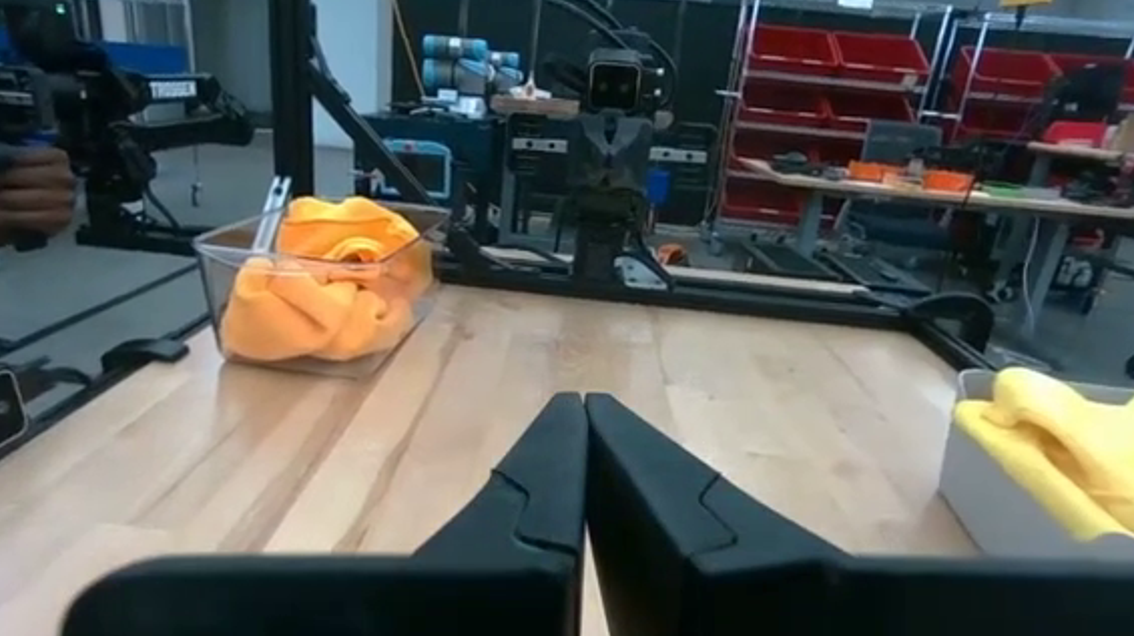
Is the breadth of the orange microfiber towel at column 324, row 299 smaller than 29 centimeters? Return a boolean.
True

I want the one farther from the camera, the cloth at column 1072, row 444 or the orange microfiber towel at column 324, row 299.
The orange microfiber towel.

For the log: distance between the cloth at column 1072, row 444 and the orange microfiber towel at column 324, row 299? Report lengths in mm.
472 millimeters.

